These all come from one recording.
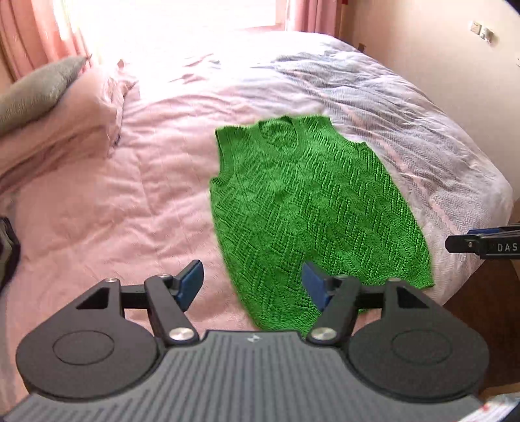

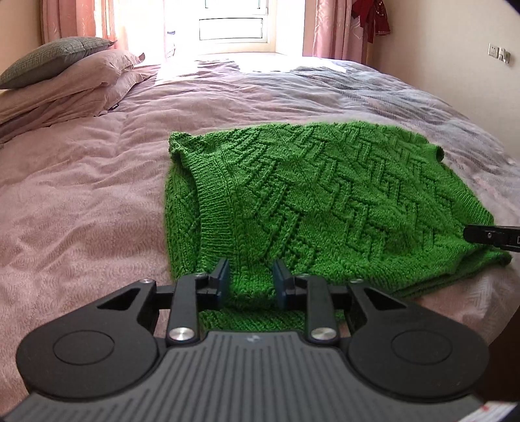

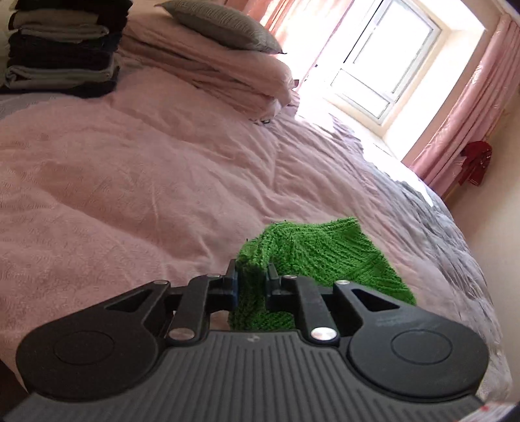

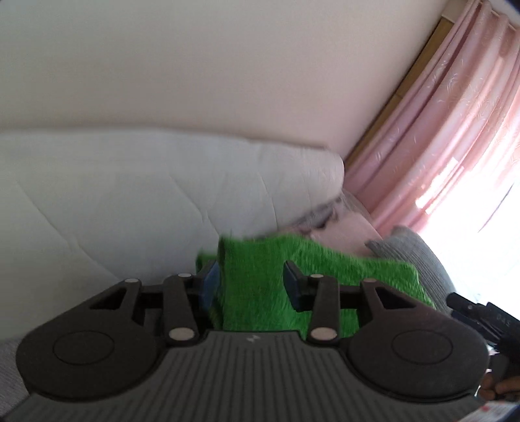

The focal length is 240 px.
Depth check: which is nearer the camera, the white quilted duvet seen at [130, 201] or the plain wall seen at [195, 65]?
white quilted duvet
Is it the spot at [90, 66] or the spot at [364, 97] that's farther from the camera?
spot at [364, 97]
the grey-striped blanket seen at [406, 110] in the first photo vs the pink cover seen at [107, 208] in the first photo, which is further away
grey-striped blanket
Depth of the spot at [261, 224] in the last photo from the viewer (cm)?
57.9
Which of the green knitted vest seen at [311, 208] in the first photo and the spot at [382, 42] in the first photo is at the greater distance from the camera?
spot at [382, 42] in the first photo
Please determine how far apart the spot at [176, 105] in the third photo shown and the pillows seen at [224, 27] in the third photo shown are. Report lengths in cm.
35.1
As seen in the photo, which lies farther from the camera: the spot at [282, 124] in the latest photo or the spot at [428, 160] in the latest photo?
spot at [428, 160] in the latest photo
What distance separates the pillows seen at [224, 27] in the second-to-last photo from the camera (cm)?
61.8
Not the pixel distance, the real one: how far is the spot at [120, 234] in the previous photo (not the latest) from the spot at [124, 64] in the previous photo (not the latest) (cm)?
66.0
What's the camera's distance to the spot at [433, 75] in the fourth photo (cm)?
111.5
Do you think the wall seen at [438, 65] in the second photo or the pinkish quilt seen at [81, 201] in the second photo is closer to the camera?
pinkish quilt
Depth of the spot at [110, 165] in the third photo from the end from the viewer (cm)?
33.5
